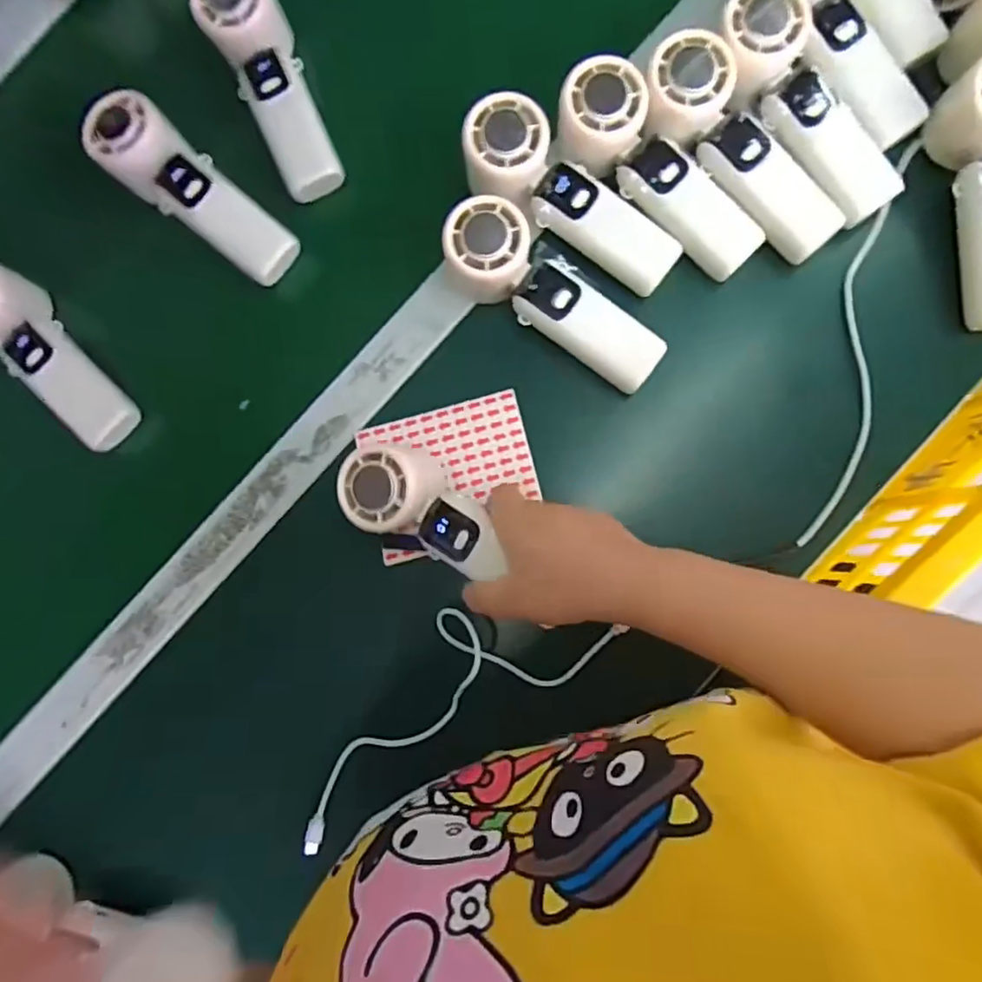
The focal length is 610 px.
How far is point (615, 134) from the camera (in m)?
0.398
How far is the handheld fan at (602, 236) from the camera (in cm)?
41.7
